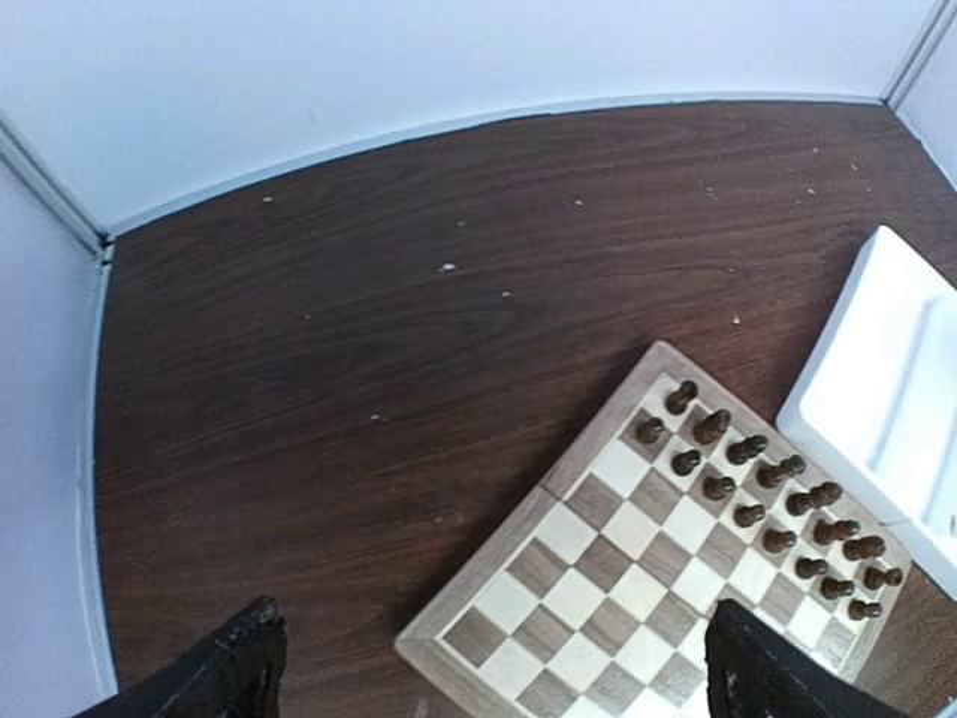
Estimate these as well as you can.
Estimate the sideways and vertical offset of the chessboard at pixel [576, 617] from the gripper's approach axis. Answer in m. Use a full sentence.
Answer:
Move the gripper 0.051 meters to the right and 0.173 meters down.
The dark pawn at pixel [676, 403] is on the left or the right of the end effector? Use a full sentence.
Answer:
From the hand's current position, the dark pawn at pixel [676, 403] is to the right.
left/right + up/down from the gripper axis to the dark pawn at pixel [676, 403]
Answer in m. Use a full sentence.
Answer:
It's 0.125 meters to the right and 0.069 meters down in the gripper's frame.
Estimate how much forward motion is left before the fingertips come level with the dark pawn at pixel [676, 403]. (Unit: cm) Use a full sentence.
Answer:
In the gripper's forward direction, the gap from the tips to the dark pawn at pixel [676, 403] measures 23.5 centimeters.
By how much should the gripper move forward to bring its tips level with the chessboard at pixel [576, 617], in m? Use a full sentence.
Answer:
The axial distance from the jaws to the chessboard at pixel [576, 617] is 0.140 meters.
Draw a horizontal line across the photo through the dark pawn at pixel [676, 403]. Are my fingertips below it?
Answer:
Yes.
